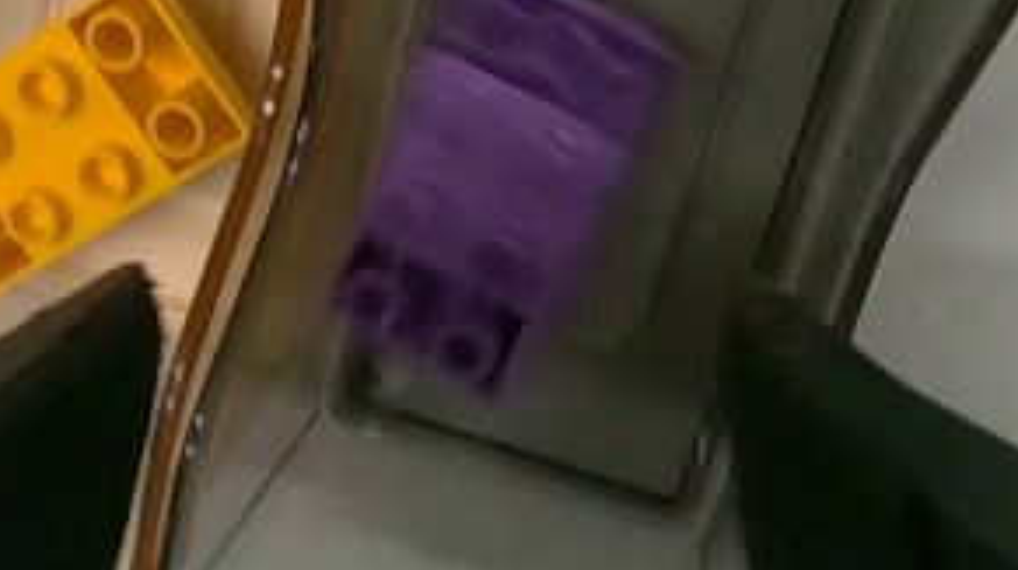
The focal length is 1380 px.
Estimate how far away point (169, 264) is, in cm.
24.5
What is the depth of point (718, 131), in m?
0.217
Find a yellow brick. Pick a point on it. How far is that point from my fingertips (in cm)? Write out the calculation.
Where the fingertips would meet: at (435, 302), depth ≈ 14.9 cm
Yellow brick: at (110, 110), depth ≈ 21.3 cm
Ahead = object depth − fingertip depth = 21.3 − 14.9 = 6.4 cm
Right of the fingertips ≈ -5.3 cm
Down from the fingertips ≈ -2.3 cm
Straight-line distance = √(ahead² + right² + down²) = √(6.4² + (-5.3)² + (-2.3)²) = 8.6 cm
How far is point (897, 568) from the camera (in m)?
0.087
